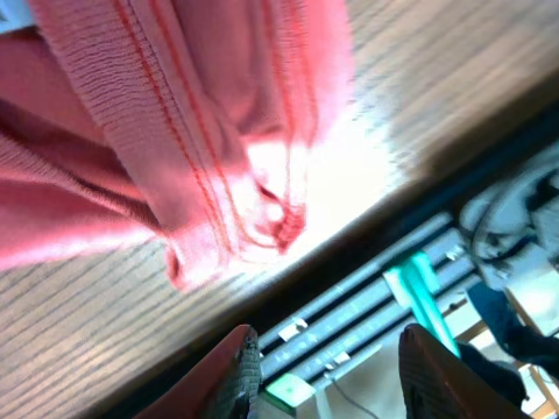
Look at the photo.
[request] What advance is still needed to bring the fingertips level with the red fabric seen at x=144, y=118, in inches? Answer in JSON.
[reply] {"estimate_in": 2.2}
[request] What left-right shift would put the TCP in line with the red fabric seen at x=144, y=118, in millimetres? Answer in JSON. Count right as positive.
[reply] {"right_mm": -61}
